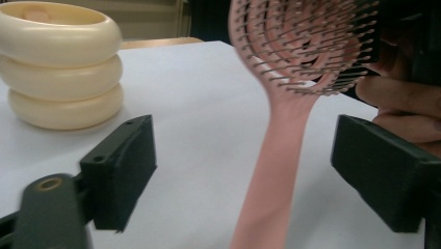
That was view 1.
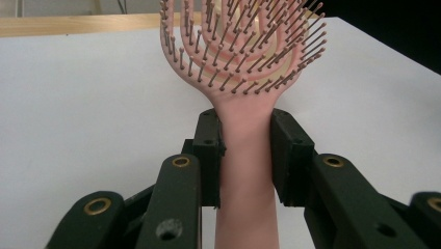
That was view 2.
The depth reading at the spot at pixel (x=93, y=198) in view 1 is 6.8 cm.
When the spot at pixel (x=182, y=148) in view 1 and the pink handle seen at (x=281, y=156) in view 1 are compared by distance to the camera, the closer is the pink handle seen at (x=281, y=156) in view 1.
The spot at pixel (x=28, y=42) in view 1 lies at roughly 16.9 cm from the camera.
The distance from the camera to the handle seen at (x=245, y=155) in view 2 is 8.6 cm.
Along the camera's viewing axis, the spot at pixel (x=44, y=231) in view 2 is 14.5 cm out.
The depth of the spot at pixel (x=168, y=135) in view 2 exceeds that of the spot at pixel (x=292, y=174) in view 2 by 14.5 cm.
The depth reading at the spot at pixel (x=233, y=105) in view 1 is 33.2 cm.
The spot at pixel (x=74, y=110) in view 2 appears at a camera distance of 21.6 cm.
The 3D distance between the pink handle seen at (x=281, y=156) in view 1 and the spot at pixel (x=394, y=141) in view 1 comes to 5.1 cm.
